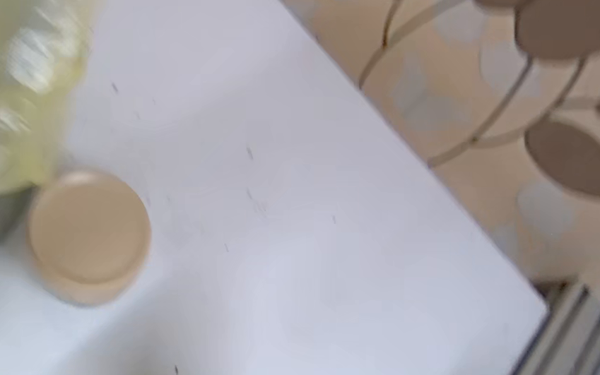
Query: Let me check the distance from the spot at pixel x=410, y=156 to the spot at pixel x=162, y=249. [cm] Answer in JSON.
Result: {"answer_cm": 31.3}
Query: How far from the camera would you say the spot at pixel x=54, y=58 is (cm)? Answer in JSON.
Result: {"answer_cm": 14.5}
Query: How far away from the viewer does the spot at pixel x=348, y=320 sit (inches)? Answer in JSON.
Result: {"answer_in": 17.5}
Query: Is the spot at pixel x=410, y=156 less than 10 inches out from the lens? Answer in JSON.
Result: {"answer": false}
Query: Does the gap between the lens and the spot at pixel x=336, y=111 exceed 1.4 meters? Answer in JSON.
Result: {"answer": false}
